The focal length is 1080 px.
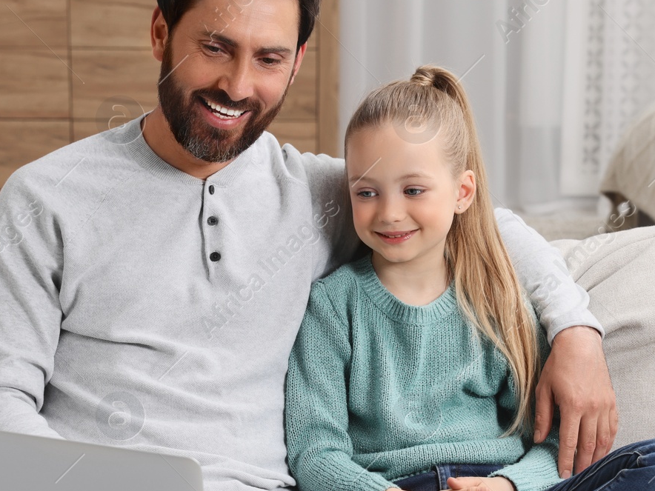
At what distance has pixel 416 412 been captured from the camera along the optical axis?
1347mm

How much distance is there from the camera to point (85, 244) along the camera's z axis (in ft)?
4.23

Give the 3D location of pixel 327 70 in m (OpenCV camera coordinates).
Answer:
(0.00, -0.58, 3.60)

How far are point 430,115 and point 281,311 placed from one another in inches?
12.3

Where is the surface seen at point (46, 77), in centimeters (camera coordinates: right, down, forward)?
(-93, -56, 355)

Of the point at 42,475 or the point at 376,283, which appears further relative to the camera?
the point at 376,283

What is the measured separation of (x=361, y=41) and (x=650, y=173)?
1.37 m

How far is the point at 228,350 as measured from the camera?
4.32 ft

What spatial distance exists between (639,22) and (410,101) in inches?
111

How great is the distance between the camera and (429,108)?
139 cm

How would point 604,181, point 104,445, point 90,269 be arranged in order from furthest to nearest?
point 604,181 > point 90,269 > point 104,445

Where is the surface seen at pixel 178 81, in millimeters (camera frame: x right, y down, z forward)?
(-182, -201, 1317)

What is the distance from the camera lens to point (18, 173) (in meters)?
1.30

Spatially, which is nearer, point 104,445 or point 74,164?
point 104,445

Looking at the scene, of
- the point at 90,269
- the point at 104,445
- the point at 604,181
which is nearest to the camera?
the point at 104,445

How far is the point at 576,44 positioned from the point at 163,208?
2914 millimetres

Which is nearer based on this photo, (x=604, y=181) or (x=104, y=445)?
(x=104, y=445)

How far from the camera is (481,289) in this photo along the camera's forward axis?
140 centimetres

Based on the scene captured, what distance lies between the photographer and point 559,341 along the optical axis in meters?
1.34

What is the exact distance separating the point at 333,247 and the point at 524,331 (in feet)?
0.90

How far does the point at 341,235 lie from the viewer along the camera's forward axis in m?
1.47

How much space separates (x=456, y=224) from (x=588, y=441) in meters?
0.33

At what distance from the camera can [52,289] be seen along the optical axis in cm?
128
